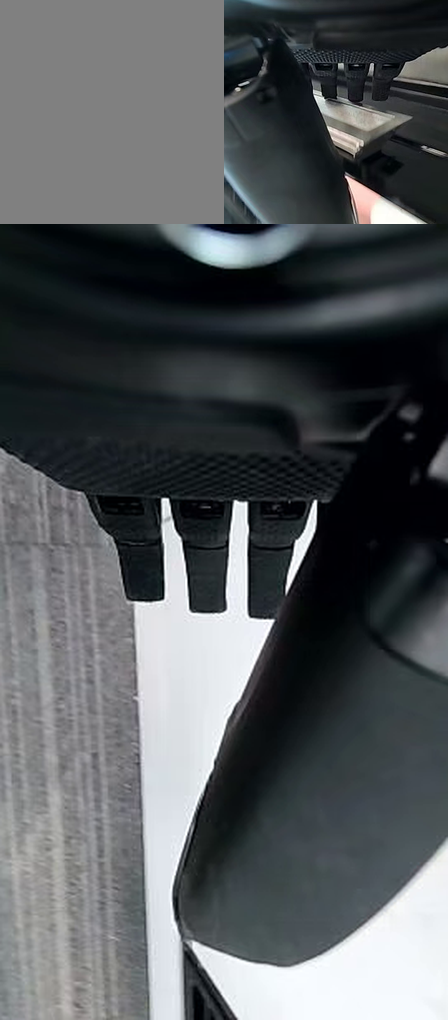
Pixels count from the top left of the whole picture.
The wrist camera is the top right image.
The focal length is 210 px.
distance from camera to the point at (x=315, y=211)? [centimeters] Along the camera's viewing axis, the point at (x=315, y=211) is 6.2 centimeters out.
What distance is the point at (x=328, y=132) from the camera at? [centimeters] The camera is separated from the point at (x=328, y=132) by 6.0 centimeters.
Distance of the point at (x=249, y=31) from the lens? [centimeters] The estimated depth of the point at (x=249, y=31) from the camera is 4.7 centimeters.
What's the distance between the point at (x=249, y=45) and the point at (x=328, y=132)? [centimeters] Between the point at (x=249, y=45) and the point at (x=328, y=132), the distance is 2.9 centimeters.
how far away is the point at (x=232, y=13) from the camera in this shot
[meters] The point at (x=232, y=13) is at a depth of 0.044 meters.
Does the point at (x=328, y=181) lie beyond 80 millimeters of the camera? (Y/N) N
